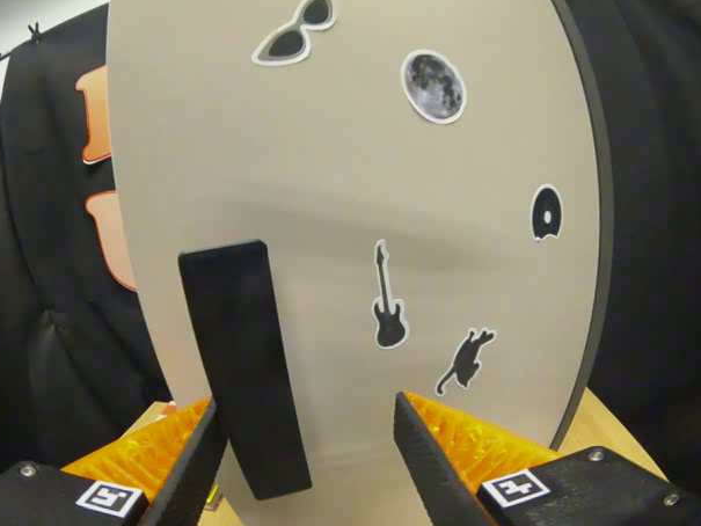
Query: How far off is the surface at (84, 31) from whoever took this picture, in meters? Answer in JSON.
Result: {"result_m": 0.709}
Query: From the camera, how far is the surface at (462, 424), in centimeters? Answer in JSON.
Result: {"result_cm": 12.5}
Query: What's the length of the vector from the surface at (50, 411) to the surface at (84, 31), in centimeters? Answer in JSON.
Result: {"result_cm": 132.6}
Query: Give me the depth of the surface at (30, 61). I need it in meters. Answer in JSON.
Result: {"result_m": 0.712}
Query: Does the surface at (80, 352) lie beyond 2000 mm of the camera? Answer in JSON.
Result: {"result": false}
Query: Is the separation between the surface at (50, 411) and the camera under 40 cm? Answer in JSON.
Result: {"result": false}
